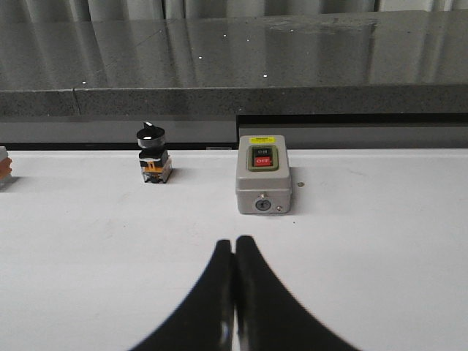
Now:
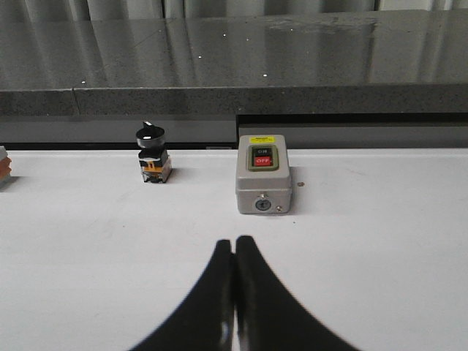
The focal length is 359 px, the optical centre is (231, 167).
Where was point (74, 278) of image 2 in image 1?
[75, 278]
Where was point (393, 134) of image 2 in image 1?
[393, 134]
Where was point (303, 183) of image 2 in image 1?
[302, 184]
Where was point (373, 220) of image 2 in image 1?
[373, 220]
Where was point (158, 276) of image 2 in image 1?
[158, 276]
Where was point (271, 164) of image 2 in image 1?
[271, 164]
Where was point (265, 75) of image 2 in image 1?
[265, 76]
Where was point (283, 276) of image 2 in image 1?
[283, 275]
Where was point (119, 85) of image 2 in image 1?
[120, 85]
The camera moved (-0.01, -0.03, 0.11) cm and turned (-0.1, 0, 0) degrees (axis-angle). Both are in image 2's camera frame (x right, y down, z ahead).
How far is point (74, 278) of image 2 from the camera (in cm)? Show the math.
Match in image 1: (75, 278)
Lens distortion: small
Without the rotation = (75, 278) rotated by (0.1, 0, 0) degrees = (75, 277)
Shift in x = 75 - 74 = 1 px, too small to triangulate
Estimated depth: about 33.1 cm
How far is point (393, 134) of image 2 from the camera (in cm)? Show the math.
Match in image 1: (393, 134)
Lens distortion: small
Without the rotation = (393, 134) rotated by (0.1, 0, 0) degrees = (393, 133)
Shift in y = 133 - 134 = -1 px, too small to triangulate
Estimated depth: about 50.3 cm
